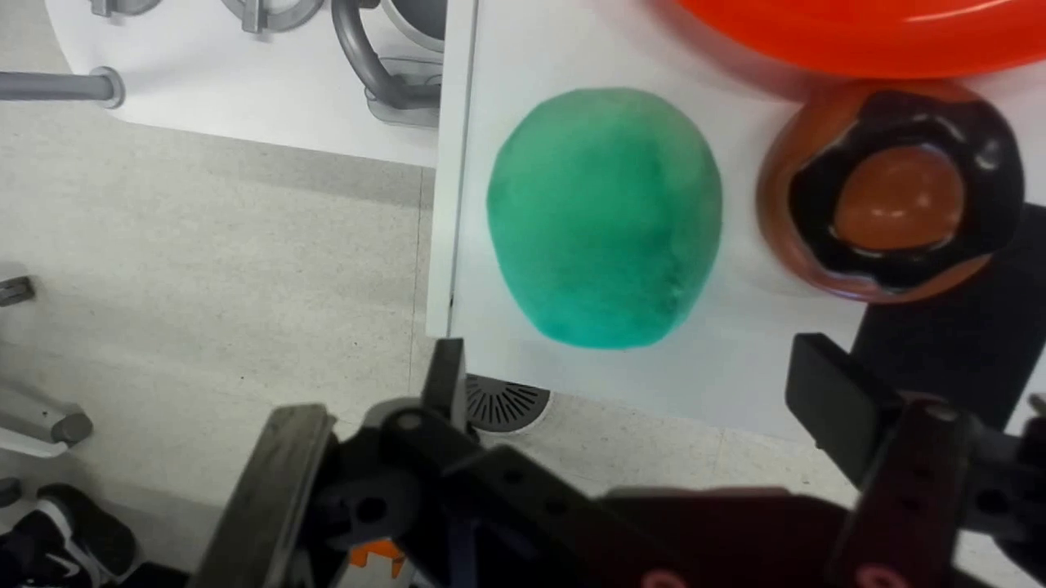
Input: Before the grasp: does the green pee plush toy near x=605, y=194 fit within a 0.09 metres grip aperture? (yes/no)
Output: yes
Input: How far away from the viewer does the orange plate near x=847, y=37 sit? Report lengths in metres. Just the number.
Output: 0.152
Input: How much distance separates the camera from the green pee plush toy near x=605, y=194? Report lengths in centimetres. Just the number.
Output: 14.0
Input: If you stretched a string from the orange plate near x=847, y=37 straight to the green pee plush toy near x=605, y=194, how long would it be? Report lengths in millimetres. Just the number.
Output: 76
